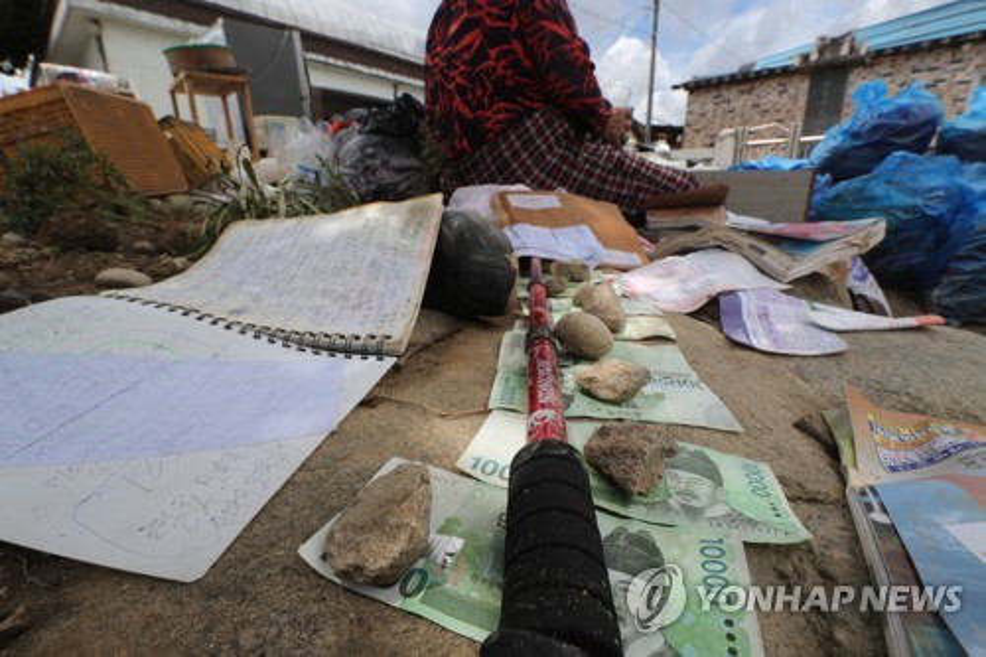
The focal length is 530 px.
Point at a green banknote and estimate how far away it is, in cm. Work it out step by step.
Position in the image: (630, 565)
Opposite edges: (302, 545), (752, 612)
Apparent size = sqrt((752 - 302)^2 + (612 - 545)^2) = 455 px
Physical size: about 15.9 cm
Depth = focal length * physical size / apparent size = 530 * 15.9 / 455 = 18.5 cm
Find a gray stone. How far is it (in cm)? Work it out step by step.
Position in the image: (383, 527)
Opposite edges: (346, 579), (426, 468)
Apparent size = sqrt((426 - 346)^2 + (579 - 468)^2) = 137 px
Physical size: about 4.7 cm
Depth = focal length * physical size / apparent size = 530 * 4.7 / 137 = 18.2 cm
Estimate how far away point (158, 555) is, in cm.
18.2
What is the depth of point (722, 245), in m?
0.538
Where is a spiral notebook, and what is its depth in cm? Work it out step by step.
Position in the image: (314, 279)
Opposite edges: (105, 294), (428, 263)
Apparent size = sqrt((428 - 105)^2 + (294 - 263)^2) = 324 px
Physical size: about 21.8 cm
Depth = focal length * physical size / apparent size = 530 * 21.8 / 324 = 35.7 cm
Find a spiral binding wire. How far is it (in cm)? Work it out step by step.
Position in the image: (281, 334)
Opposite edges: (107, 294), (383, 354)
Apparent size = sqrt((383 - 107)^2 + (354 - 294)^2) = 282 px
Physical size: about 16.0 cm
Depth = focal length * physical size / apparent size = 530 * 16.0 / 282 = 30.1 cm
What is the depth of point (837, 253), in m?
0.500
